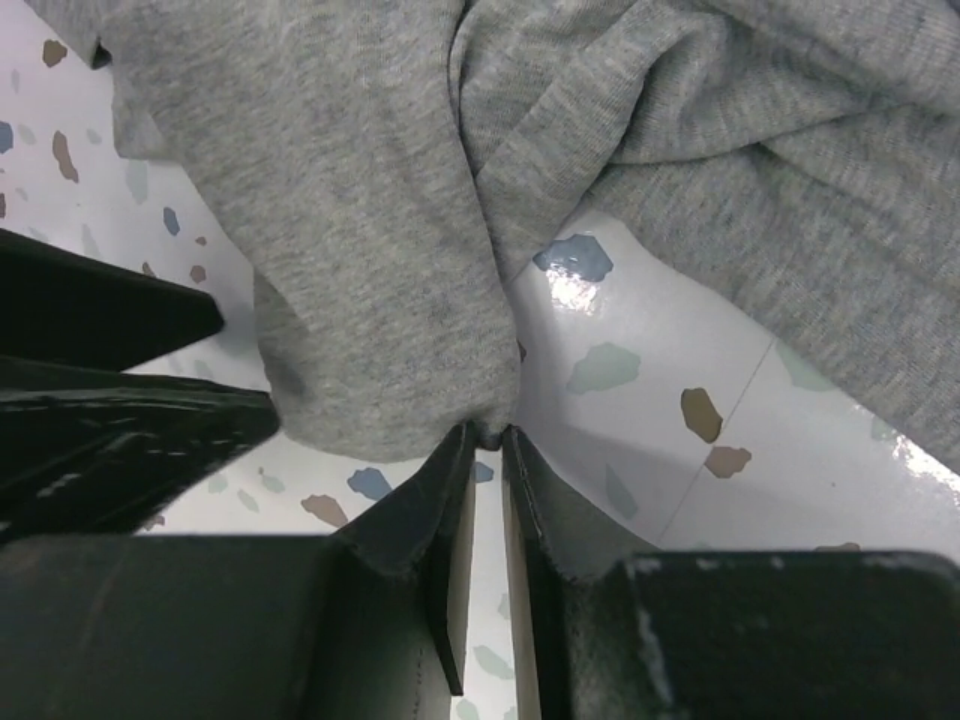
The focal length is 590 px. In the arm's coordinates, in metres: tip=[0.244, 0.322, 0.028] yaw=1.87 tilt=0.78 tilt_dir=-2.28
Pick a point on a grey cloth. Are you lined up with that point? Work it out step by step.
Grey cloth: pixel (387, 150)
Going straight down, the gripper lands at: (491, 437)
Offset right in the image ≈ -0.020 m
Offset up in the image ≈ 0.070 m
Image right, in the arm's axes = (cos(yaw), sin(yaw)) = (cos(1.87), sin(1.87)) = (-0.295, 0.956)
Image up, in the arm's axes = (-sin(yaw), cos(yaw)) = (-0.956, -0.295)
Move = offset right × image right + offset up × image up = -0.020 × (-0.295, 0.956) + 0.070 × (-0.956, -0.295) = (-0.061, -0.040) m
New position = tip + move = (0.244, 0.322) + (-0.061, -0.040) = (0.183, 0.282) m
Distance to move = √((-0.061)² + (-0.040)²) = 0.073 m
Lined up (within 0.02 m)? 0.073 ≥ 0.02, so no
